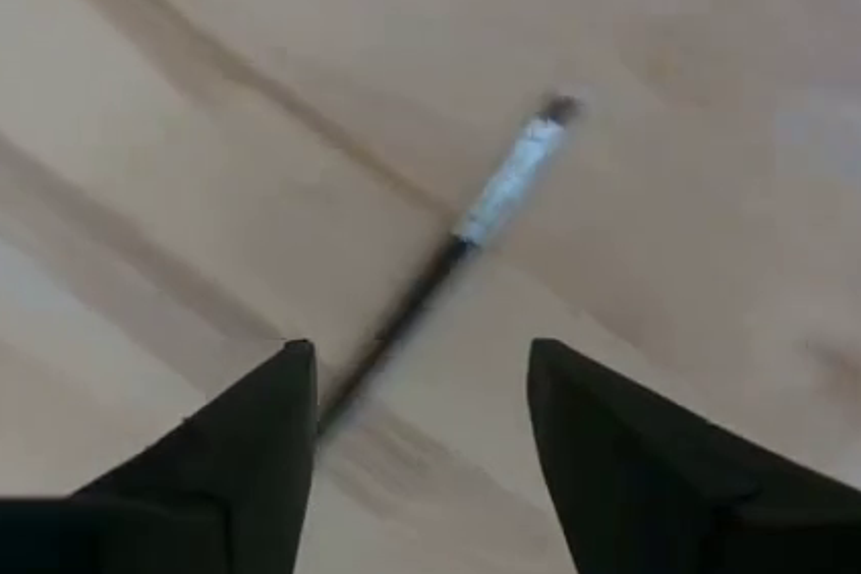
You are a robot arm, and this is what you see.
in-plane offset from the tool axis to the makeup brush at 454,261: 1.2 centimeters to the right, 0.1 centimeters up
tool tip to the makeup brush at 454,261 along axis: 4.6 centimeters
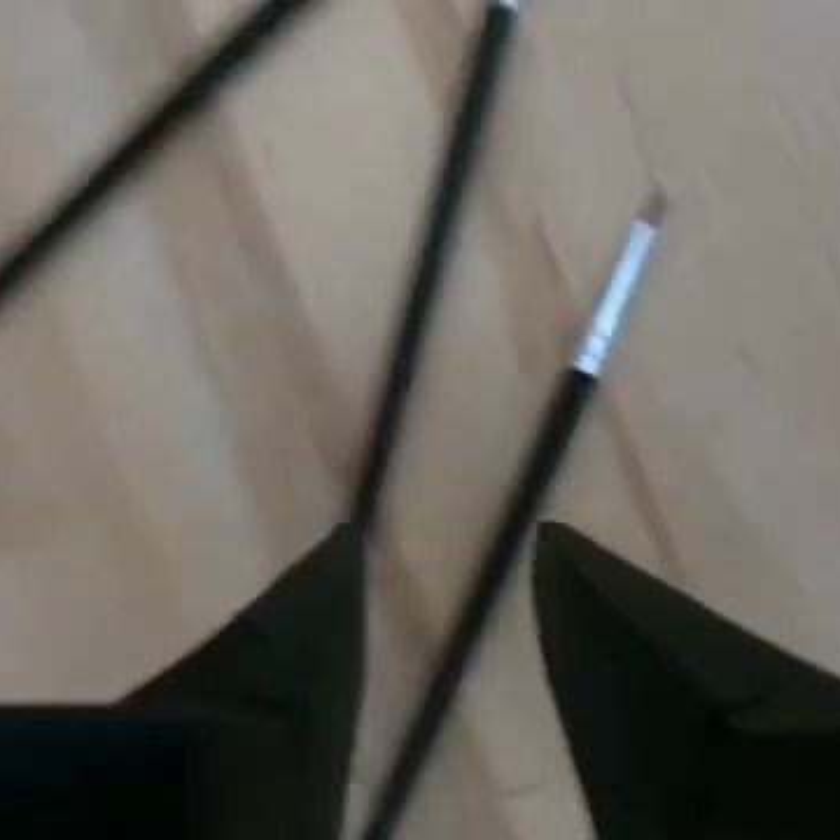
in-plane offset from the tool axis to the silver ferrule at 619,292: 3.5 centimeters to the right, 2.9 centimeters up
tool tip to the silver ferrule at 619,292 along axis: 4.4 centimeters
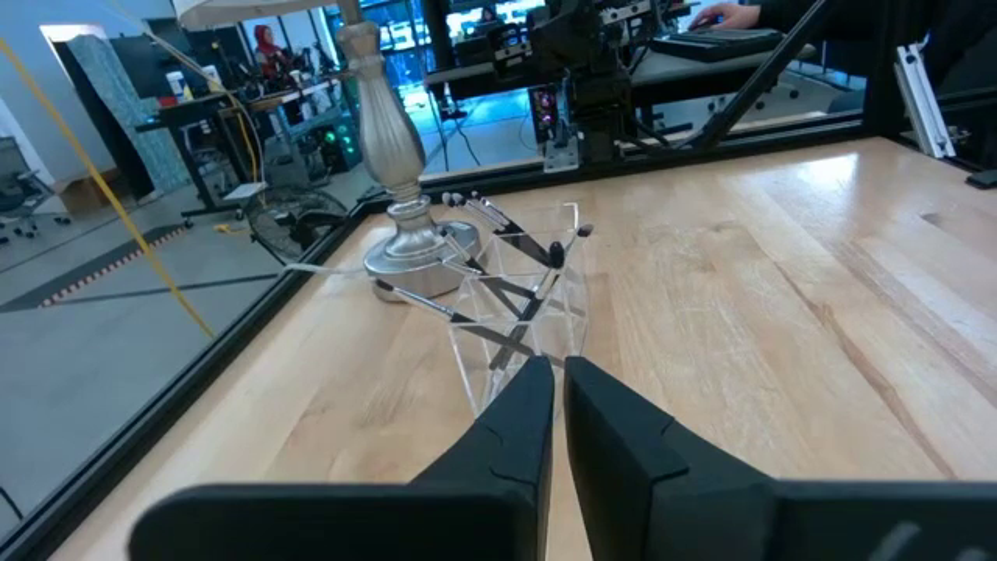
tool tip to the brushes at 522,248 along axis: 27.7 centimeters
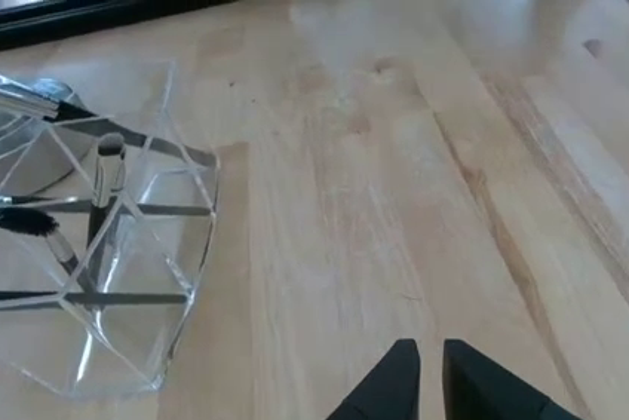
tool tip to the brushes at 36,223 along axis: 4.3 centimeters
